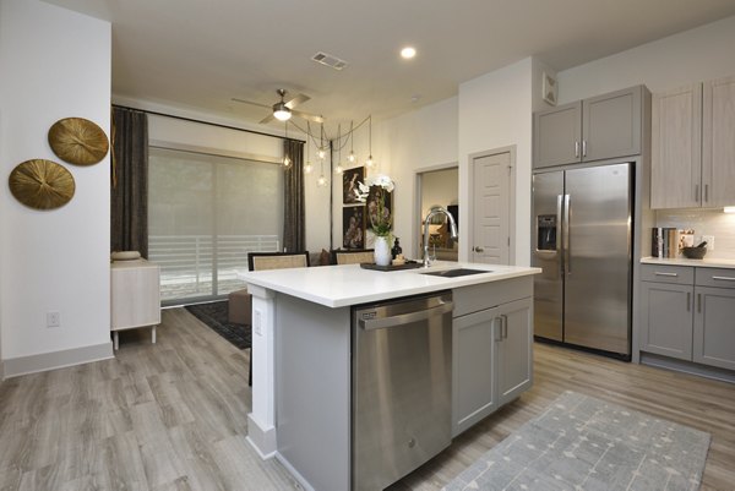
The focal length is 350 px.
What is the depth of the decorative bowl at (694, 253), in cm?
317.4
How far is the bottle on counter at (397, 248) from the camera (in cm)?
246.1
